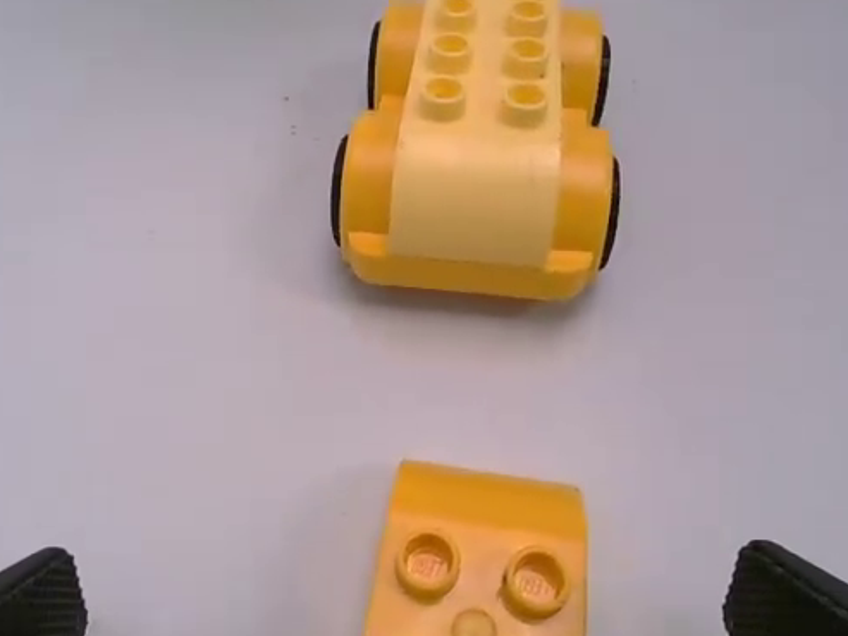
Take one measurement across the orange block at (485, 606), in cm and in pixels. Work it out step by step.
True span ≈ 3.1 cm
Endpoints: (371, 603), (586, 609)
Span in pixels = √((586 - 371)² + (609 - 603)²) = 215 px
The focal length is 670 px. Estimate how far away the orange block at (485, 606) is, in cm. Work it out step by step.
Depth = focal length · true span / span in pixels = 670 · 3.1 / 215 = 9.7 cm
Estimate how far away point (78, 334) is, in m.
0.15
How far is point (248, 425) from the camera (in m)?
0.14
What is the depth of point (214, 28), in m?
0.22
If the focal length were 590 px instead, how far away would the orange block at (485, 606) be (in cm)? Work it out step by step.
Depth = focal length · true span / span in pixels = 590 · 3.1 / 215 = 8.5 cm
